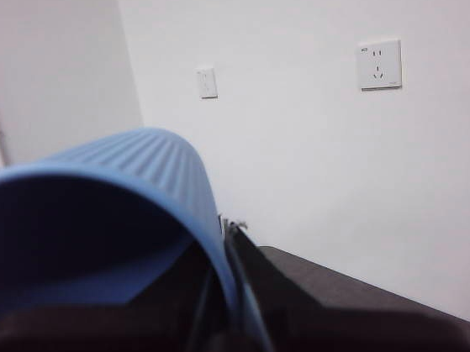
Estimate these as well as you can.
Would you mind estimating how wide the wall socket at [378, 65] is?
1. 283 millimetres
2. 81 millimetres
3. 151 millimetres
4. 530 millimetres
2. 81 millimetres
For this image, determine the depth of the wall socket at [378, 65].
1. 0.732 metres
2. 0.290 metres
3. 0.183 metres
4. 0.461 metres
1. 0.732 metres
